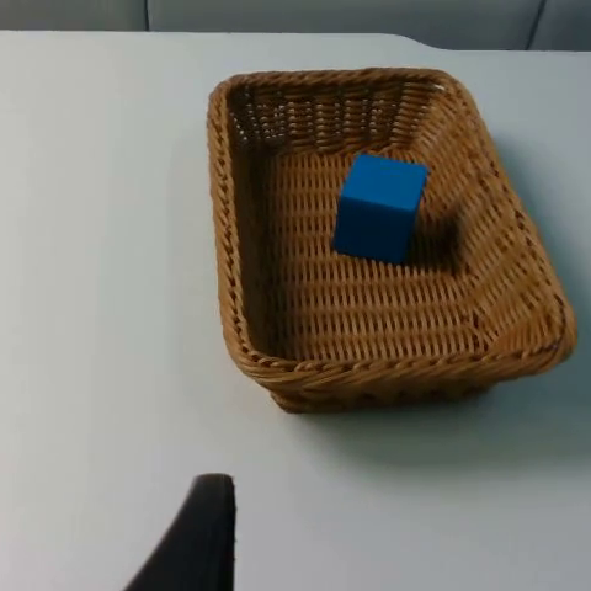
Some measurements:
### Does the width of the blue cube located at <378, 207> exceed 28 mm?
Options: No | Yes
Yes

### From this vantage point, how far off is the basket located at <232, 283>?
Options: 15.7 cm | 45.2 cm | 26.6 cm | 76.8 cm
45.2 cm

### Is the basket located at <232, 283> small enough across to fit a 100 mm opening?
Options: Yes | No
No

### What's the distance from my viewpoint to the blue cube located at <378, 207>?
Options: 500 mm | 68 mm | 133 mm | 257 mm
500 mm

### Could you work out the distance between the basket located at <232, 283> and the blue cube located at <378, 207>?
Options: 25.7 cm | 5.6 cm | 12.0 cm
12.0 cm

